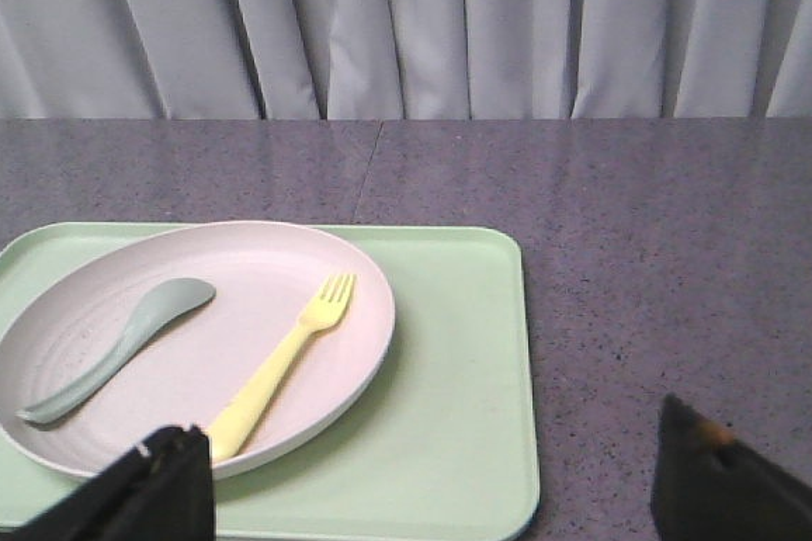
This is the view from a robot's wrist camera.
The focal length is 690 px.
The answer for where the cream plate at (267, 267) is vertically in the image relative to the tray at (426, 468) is up.
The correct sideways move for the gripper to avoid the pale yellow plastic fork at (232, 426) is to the right.
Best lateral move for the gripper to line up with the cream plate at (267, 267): left.
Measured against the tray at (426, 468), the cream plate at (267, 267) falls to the left in the image.
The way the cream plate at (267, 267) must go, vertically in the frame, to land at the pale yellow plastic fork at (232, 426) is down.
